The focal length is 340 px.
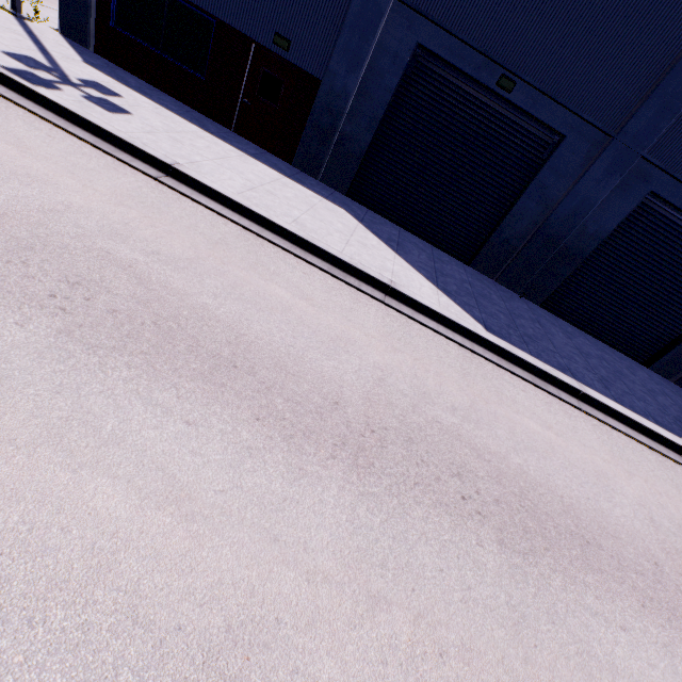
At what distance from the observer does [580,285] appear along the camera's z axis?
12109 mm

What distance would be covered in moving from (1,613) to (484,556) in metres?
3.79

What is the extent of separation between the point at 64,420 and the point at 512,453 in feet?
17.9

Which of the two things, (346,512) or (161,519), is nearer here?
(161,519)

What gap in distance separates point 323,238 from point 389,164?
5.46 m

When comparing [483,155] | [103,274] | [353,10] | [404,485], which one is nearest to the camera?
[404,485]

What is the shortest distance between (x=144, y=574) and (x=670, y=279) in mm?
15911

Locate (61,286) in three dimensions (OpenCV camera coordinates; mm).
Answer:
(-3006, -590, 3664)

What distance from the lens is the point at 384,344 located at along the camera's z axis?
5820 millimetres

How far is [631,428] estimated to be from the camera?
25.9ft

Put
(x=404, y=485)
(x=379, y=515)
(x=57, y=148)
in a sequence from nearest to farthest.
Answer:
(x=379, y=515), (x=404, y=485), (x=57, y=148)

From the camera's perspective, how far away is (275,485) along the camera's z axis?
121 inches

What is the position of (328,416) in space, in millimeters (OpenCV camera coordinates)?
(-144, 883, 4008)

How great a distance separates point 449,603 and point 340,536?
3.66 ft

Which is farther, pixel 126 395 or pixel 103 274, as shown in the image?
pixel 103 274

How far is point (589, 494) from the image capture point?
17.2 ft

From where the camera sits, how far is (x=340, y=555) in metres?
2.88

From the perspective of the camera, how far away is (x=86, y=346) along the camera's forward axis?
10.7ft

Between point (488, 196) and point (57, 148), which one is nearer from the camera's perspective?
point (57, 148)

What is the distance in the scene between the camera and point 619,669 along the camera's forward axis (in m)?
3.26

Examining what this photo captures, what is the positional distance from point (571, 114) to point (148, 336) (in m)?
12.0

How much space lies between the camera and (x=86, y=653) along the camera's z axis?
6.14ft

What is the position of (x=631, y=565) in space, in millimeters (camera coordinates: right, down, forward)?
(3792, 2929, 4453)
